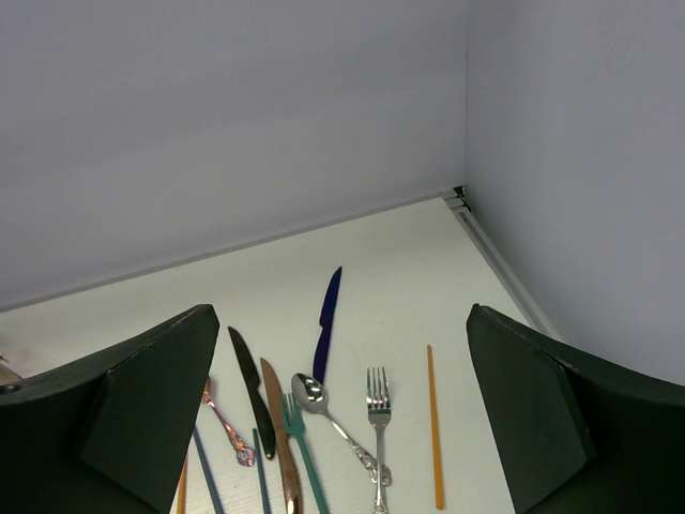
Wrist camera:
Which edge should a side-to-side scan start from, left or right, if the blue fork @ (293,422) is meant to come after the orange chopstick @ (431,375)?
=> Right
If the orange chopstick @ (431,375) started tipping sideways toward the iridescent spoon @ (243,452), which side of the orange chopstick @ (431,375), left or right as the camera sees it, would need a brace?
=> Left
